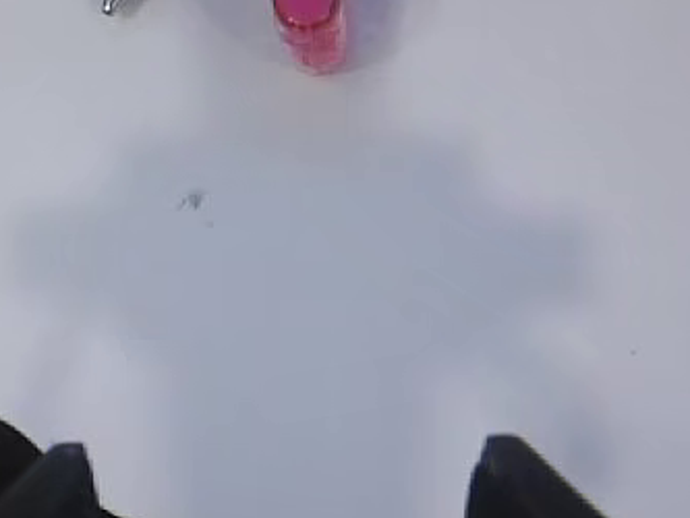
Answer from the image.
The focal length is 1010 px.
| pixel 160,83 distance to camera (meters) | 0.308 |
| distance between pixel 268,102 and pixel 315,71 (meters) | 0.017 |
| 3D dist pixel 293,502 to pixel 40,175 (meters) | 0.125 |
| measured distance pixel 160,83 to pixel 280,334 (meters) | 0.085 |
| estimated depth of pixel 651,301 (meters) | 0.291 |
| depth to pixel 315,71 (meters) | 0.302 |
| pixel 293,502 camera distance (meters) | 0.295 |
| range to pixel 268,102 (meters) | 0.305 |
